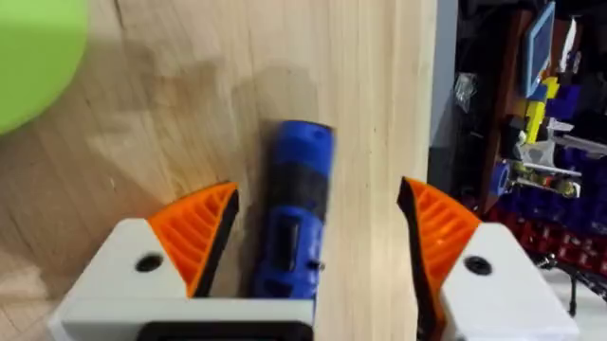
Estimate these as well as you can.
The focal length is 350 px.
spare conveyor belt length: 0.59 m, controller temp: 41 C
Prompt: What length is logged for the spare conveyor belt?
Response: The spare conveyor belt is logged at 0.59 m.

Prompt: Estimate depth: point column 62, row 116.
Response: 0.140 m

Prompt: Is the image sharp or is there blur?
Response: It's blurry, most noticeably on the object between the fingers.

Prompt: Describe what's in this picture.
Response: A gripper with white and orange fingers is over a blue and black cylindrical object on a light wooden surface, with a green item at the upper left and a dark, cluttered area on the right.

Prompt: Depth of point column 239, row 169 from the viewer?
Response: 0.218 m

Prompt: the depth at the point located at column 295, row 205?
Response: 0.215 m

